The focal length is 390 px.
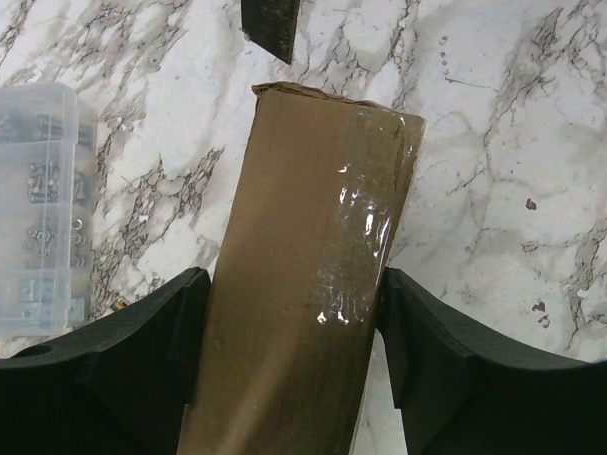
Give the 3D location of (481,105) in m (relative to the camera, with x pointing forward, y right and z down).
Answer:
(0.318, 0.147, -0.101)

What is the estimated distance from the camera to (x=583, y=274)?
292mm

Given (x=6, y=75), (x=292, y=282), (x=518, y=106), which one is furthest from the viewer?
(x=6, y=75)

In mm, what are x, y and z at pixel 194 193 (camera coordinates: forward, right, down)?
(339, -94, -29)

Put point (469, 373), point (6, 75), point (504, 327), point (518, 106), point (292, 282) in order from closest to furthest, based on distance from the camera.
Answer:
point (469, 373), point (292, 282), point (504, 327), point (518, 106), point (6, 75)

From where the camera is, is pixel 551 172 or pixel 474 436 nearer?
pixel 474 436

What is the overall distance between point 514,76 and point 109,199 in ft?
1.187

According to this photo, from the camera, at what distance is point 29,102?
12.71 inches

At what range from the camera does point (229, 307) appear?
0.135m

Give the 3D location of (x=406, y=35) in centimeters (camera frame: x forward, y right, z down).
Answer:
(33.4, 8.9, -16.5)

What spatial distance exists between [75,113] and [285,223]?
0.277m

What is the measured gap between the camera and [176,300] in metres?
0.111

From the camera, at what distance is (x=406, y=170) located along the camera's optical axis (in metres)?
0.141

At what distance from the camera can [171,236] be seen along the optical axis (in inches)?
13.24

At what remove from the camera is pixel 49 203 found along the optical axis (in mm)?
312

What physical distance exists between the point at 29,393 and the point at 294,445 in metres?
0.091

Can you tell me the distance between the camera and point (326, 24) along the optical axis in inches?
13.57

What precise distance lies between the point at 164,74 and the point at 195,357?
12.12 inches

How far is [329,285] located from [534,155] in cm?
26.1

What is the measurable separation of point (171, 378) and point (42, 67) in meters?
0.394

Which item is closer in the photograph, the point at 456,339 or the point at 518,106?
the point at 456,339

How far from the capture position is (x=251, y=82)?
34.6 centimetres

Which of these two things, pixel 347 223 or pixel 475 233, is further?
pixel 475 233
